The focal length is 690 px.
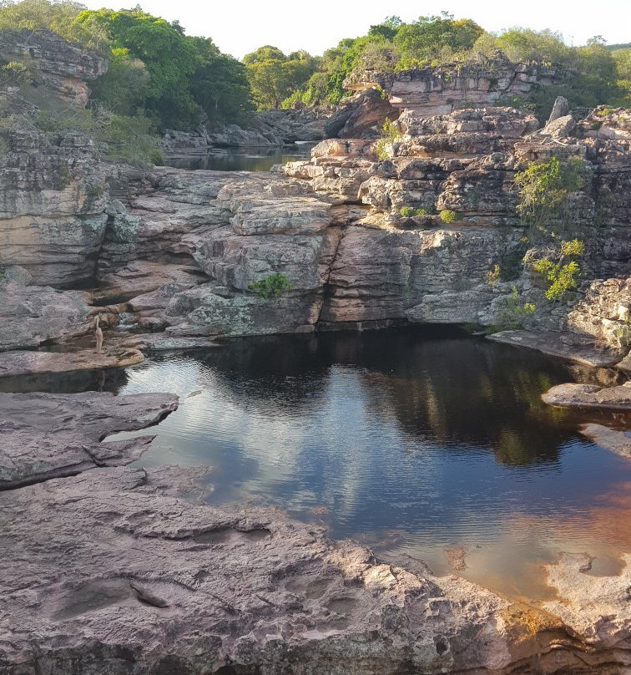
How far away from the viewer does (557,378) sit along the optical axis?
84.9 feet

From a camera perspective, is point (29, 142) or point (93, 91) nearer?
point (29, 142)

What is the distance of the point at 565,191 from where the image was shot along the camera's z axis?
31734 mm

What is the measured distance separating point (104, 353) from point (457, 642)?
18.8 metres

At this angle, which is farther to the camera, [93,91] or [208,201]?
[93,91]

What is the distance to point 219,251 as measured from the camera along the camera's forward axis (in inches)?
1258

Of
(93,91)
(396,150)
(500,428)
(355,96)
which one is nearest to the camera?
(500,428)

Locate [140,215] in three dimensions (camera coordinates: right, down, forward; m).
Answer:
(-8.83, -6.18, 35.09)

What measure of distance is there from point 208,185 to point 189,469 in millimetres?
22201

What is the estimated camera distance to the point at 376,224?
33500mm

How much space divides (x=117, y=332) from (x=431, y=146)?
1784 cm

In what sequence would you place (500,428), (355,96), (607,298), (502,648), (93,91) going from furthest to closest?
(355,96)
(93,91)
(607,298)
(500,428)
(502,648)

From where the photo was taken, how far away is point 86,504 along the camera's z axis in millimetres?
16000

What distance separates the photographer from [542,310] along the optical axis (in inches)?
1192

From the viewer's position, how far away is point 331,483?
18281 mm

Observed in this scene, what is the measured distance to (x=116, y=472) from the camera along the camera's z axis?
1809 centimetres

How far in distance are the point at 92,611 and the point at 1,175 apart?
2387 centimetres

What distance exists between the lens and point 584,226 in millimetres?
32188

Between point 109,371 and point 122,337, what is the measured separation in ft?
9.56

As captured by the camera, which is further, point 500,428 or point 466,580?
point 500,428

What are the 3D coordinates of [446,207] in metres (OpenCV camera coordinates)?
(6.16, -6.08, 32.56)

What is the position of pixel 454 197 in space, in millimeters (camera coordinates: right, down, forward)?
(6490, -6529, 32438)

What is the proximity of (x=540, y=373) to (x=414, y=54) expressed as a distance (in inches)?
1779
